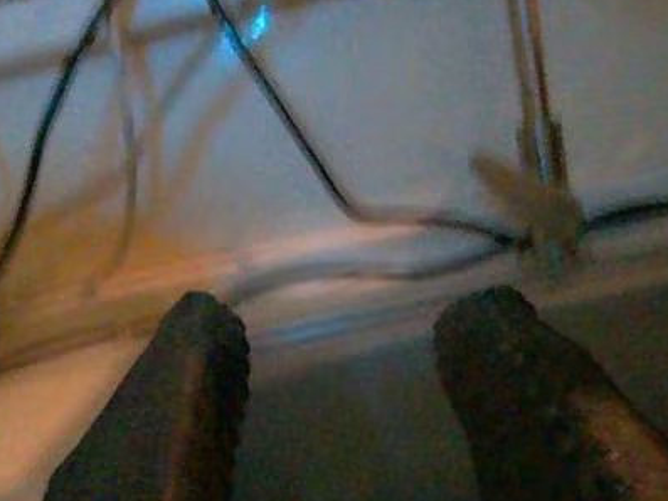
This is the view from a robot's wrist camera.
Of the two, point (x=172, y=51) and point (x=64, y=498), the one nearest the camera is point (x=64, y=498).
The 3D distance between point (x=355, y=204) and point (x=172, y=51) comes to 15.9 cm.
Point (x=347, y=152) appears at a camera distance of 46.2 cm.
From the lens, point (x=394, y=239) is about 46.9 cm away.
